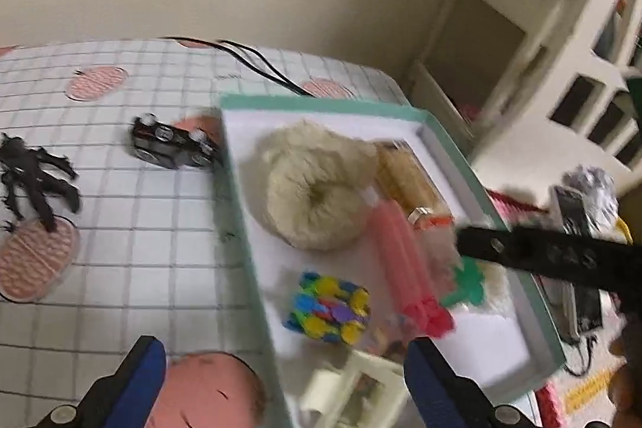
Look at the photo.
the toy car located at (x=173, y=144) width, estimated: 0.033 meters
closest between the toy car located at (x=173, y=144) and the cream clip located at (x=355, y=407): the cream clip
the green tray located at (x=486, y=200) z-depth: 0.303 meters
